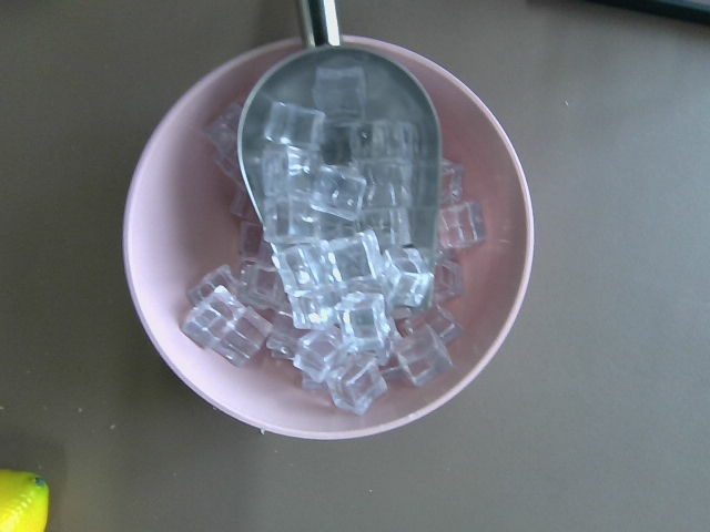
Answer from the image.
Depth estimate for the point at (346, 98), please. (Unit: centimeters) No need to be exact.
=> 26
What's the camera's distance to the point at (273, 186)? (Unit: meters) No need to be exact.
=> 0.26
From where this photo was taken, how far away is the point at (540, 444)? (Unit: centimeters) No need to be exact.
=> 36
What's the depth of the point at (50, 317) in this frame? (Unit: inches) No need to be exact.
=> 13
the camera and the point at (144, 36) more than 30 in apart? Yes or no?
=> no
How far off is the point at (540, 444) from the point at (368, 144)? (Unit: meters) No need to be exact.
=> 0.24
